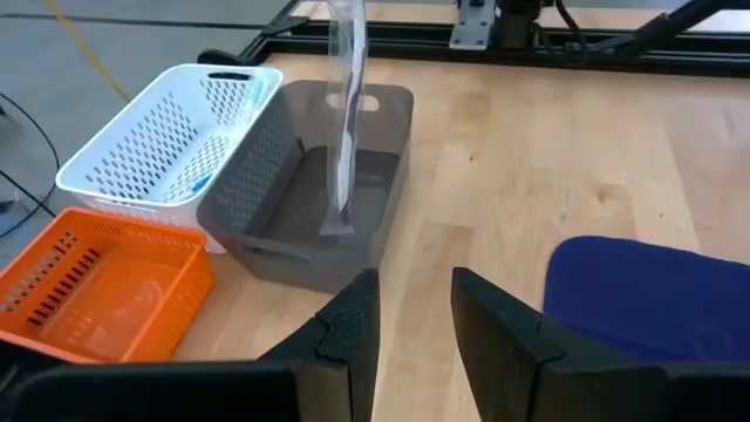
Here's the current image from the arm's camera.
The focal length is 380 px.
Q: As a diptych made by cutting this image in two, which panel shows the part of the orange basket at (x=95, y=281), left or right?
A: Left
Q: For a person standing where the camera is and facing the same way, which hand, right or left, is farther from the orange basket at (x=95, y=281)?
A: Right
